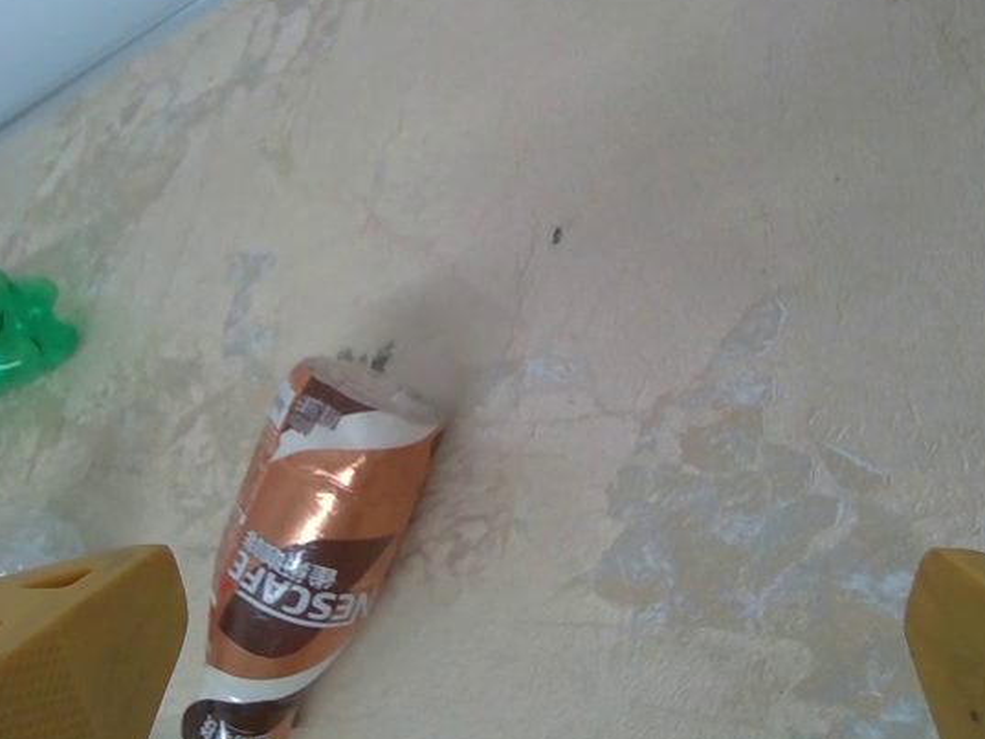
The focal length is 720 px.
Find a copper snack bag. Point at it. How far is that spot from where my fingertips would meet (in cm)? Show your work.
Where the fingertips would meet: at (543, 580), depth ≈ 9.4 cm
Copper snack bag: at (349, 442), depth ≈ 22.8 cm
Forward = object depth - fingertip depth = 22.8 - 9.4 = 13.4 cm
Right of the fingertips ≈ -6.0 cm
Down from the fingertips ≈ 0.5 cm
Straight-line distance = √(forward² + right² + down²) = √(13.4² + (-6.0)² + 0.5²) = 14.7 cm
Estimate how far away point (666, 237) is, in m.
0.27
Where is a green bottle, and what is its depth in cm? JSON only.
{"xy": [11, 334], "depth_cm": 35.5}
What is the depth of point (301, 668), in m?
0.24
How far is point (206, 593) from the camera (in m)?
0.30
